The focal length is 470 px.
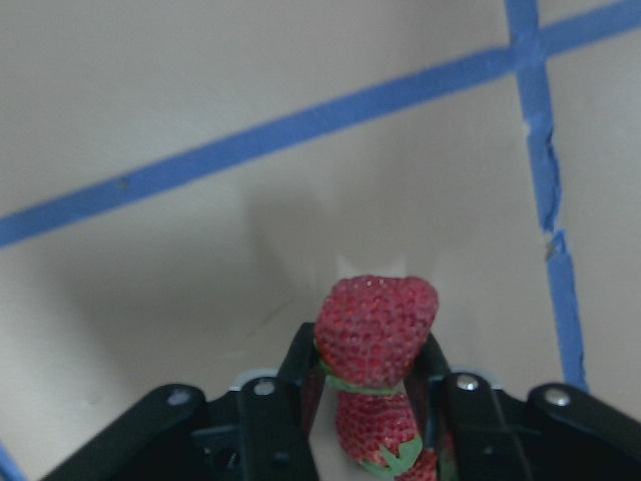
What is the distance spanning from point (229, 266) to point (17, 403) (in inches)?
4.02

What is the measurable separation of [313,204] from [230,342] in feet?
0.204

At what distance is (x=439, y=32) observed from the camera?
0.144m

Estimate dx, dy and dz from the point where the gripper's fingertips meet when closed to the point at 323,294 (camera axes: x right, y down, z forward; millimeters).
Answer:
(-14, -18, 14)

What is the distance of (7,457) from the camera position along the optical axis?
7.44 inches

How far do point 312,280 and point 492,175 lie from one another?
0.073 metres

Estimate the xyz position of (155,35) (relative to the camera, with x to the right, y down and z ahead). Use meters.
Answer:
(-0.052, -0.061, 0.140)

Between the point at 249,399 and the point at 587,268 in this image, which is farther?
the point at 587,268

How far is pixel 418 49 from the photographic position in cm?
14.6

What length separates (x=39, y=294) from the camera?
166 millimetres

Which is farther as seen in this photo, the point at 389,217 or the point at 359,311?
the point at 389,217

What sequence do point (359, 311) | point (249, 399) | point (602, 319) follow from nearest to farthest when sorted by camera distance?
point (249, 399) → point (359, 311) → point (602, 319)

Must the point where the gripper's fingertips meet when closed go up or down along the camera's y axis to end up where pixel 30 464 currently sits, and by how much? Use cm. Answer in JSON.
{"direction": "down", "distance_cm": 5.4}

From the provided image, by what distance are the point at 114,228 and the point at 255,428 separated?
9.9cm

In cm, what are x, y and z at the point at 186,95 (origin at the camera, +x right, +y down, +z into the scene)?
(-4.4, -4.5, 14.6)

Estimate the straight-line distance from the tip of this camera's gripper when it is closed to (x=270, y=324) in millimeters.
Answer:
38

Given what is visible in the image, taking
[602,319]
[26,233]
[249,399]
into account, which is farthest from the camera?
[602,319]

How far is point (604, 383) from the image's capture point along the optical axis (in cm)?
19.5

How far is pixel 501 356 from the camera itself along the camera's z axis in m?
0.187

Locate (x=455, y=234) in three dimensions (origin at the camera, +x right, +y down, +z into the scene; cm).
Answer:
(4.5, -0.1, 16.8)

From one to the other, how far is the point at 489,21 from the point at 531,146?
0.043 metres

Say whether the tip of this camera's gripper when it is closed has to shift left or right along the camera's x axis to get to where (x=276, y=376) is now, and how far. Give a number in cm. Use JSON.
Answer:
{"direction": "left", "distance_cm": 2.5}

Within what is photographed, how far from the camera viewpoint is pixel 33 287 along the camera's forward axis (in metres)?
0.165

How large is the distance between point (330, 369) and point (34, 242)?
0.110m

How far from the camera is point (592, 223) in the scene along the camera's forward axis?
0.557 feet

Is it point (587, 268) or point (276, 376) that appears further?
point (587, 268)

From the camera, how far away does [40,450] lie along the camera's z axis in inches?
7.43
